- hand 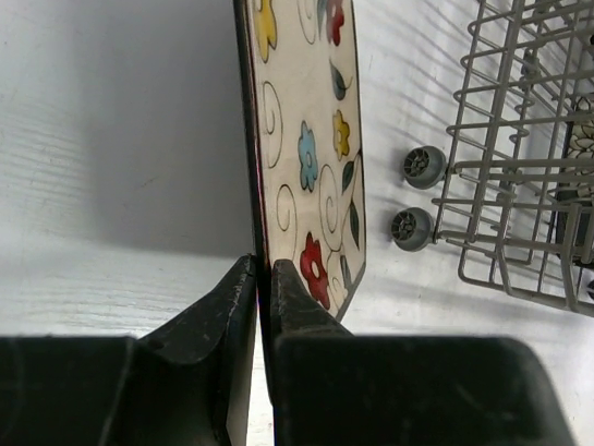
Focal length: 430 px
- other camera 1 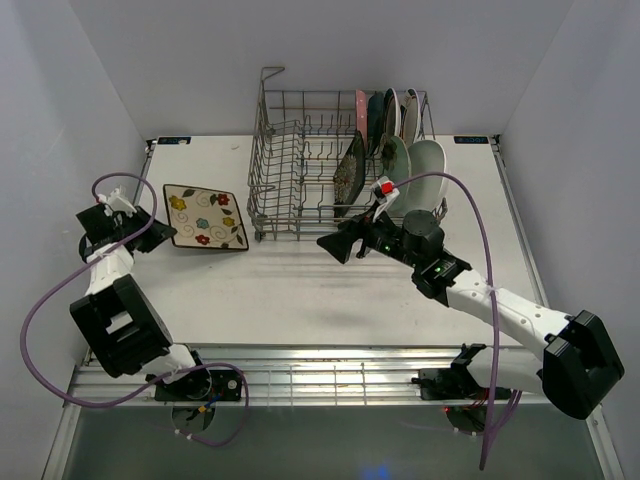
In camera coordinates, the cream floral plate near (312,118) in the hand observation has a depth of 0.187 m.
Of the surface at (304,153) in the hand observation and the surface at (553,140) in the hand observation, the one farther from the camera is the surface at (553,140) in the hand observation.
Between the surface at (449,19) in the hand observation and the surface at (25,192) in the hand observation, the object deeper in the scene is the surface at (449,19) in the hand observation.
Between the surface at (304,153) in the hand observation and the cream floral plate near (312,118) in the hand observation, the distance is 0.019 m.
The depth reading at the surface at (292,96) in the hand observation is 0.168 m.
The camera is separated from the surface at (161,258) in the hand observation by 0.240 m.
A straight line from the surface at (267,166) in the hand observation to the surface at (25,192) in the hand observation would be 0.131 m long.
